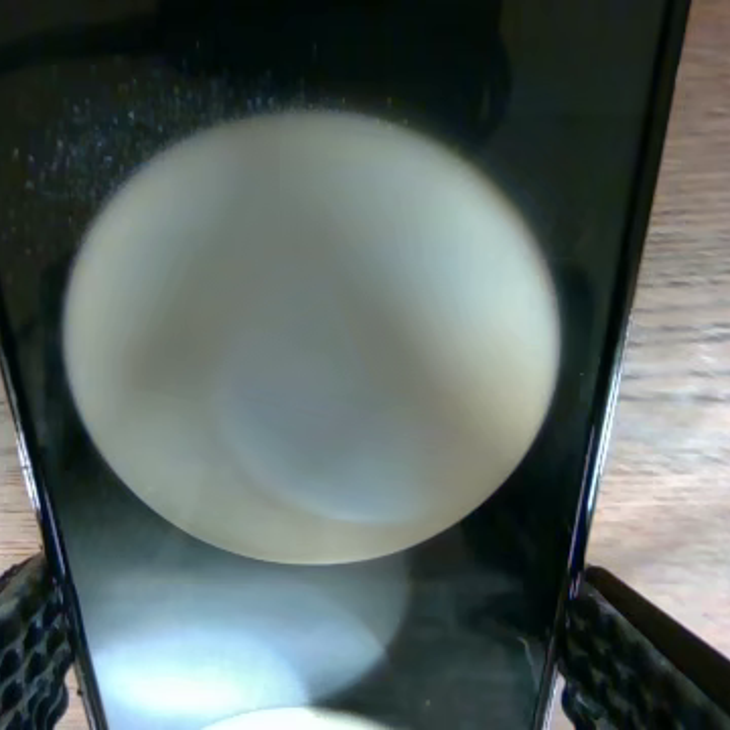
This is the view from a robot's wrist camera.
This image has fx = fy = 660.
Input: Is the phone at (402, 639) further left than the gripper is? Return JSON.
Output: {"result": false}
